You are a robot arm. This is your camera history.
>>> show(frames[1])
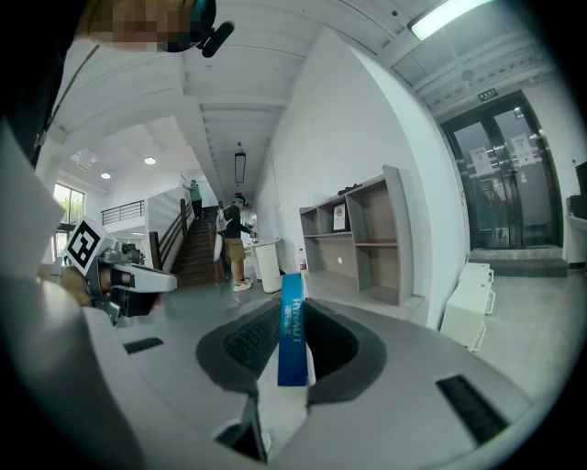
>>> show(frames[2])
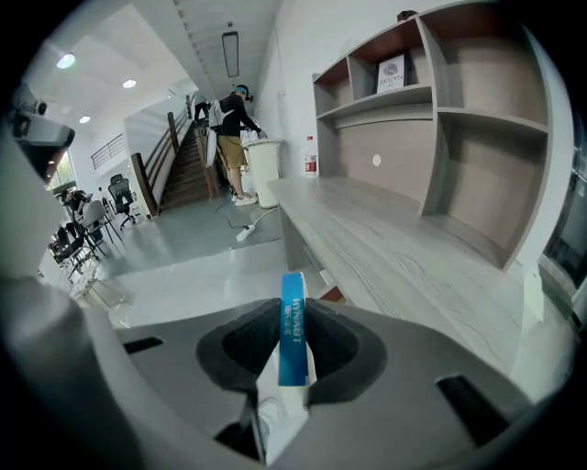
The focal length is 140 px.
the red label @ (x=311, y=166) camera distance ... 0.70 metres
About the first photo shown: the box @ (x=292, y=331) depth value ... 0.09 metres
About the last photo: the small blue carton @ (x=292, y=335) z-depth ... 0.09 metres
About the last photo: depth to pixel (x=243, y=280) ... 1.03 metres
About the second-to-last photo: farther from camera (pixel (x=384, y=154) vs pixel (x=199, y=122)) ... Pixel (x=199, y=122)
